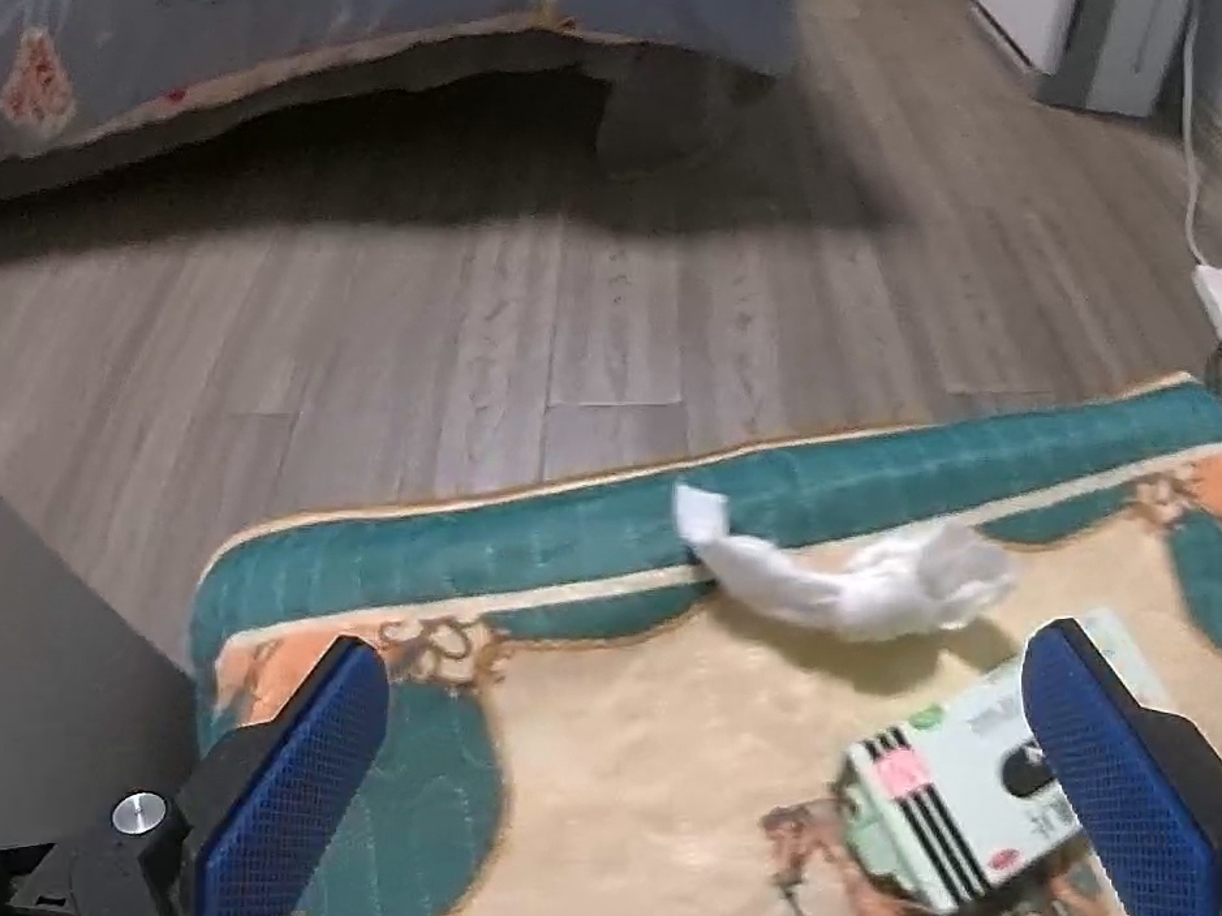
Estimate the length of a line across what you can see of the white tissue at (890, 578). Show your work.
Real span ≈ 11.6 cm
Opposite edges: (694, 551), (1004, 594)
Span in the image = √((1004 − 694)² + (594 − 551)²) = 313 px
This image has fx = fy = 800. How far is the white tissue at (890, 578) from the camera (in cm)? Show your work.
Depth = focal length × real span ÷ span in the image = 800 × 11.6 ÷ 313 = 29.6 cm
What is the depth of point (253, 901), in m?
0.064
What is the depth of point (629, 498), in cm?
32.5
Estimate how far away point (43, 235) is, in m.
0.823
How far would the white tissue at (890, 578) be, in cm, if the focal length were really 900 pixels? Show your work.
Depth = focal length × real span ÷ span in the image = 900 × 11.6 ÷ 313 = 33.4 cm
